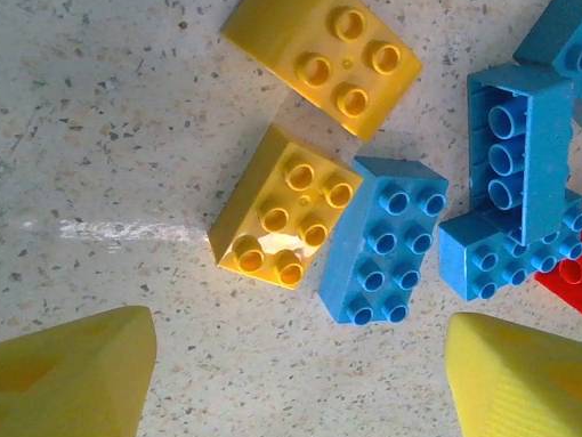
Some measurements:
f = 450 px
To crop this photo so the longer blue brick at 385,240 stays in but the yellow four-stud brick at 276,220 is cut off, which side should I trim from, left or right?
A: left
B: right
-> A
If the upturned blue brick at 516,154 were pushed straight away from the yellow four-stud brick at 276,220, which way would it move from the camera's view, left or right?
A: right
B: left
-> A
Suppose someone at the camera is told the upturned blue brick at 516,154 is leftward of the yellow curved-top brick at 322,40. Were they told the truth?
A: yes
B: no
-> B
Say someone nudges the longer blue brick at 385,240 straight away from the middle of the picture. Would it slide left or right?
A: left
B: right
-> B
